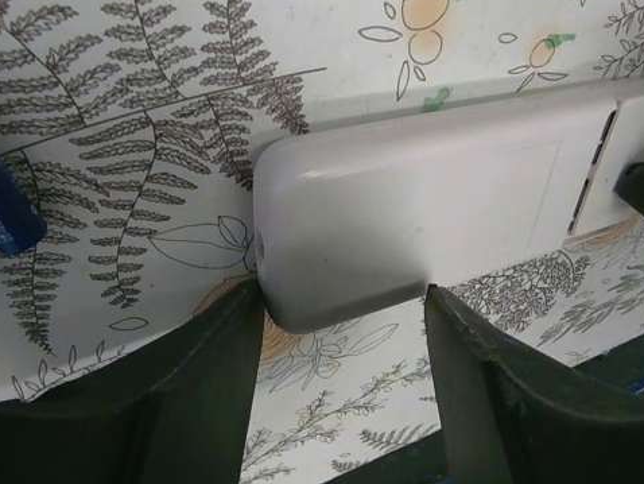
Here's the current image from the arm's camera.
Question: how far away is point (186, 130) from the camera in this shot
Answer: 11.8 cm

Question: how far away is point (458, 150) from the camera in this shot
Answer: 12.5 cm

Question: how far away is point (539, 39) from the camera in this shot
Answer: 14.0 cm

Question: how far away is point (466, 464) from the camera in this shot
Answer: 9.4 cm

